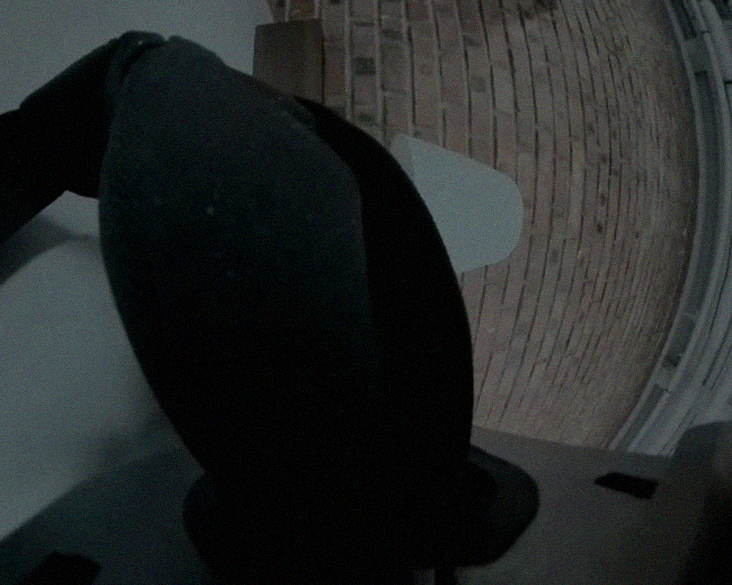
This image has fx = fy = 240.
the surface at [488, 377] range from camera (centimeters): 61.3
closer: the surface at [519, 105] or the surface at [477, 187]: surface at [477, 187]
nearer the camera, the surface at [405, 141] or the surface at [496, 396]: surface at [405, 141]
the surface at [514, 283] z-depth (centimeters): 52.8
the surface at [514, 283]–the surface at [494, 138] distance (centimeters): 33.2
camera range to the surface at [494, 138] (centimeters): 42.1
